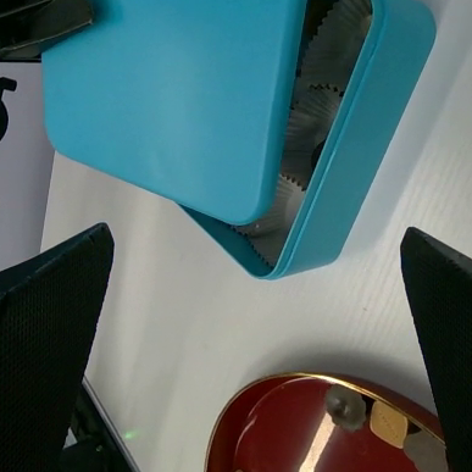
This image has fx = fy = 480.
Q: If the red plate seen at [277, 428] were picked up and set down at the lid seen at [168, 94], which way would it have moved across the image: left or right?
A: Left.
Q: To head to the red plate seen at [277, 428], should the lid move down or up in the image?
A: Down.
